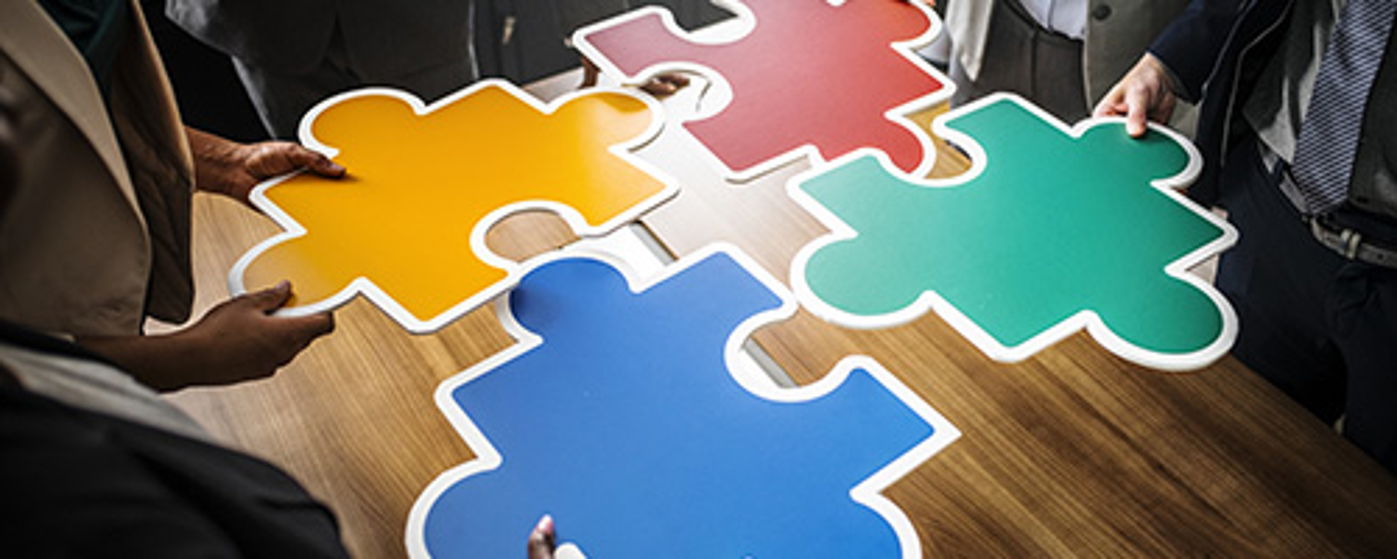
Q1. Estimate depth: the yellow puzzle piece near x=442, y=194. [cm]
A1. approximately 140.1 centimeters

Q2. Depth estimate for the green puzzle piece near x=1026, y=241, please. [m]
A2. approximately 1.358 meters

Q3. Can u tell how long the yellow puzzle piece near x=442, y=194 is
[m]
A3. approximately 0.426 meters

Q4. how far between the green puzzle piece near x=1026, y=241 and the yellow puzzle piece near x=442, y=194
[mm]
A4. approximately 557 millimeters

